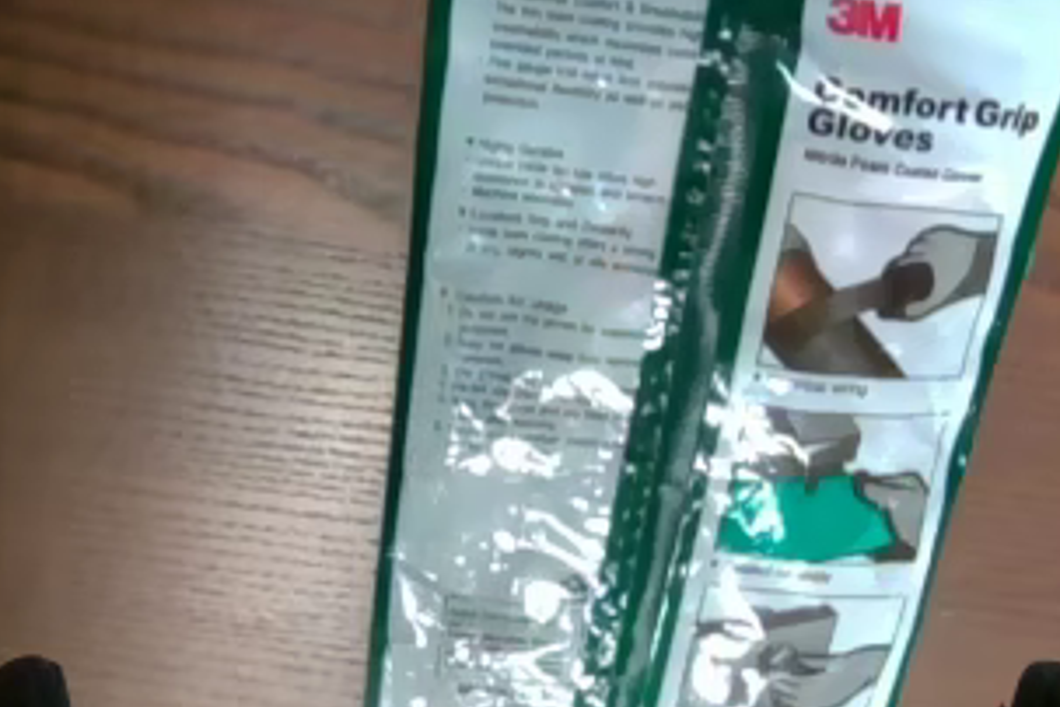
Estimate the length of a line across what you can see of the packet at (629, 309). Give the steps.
Real span ≈ 13.3 cm
Edge pixels: (410, 283), (994, 353)
Apparent span = √((994 - 410)² + (353 - 283)²) = 588 px
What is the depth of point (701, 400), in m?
0.255
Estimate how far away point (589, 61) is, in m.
0.233
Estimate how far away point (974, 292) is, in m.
0.251
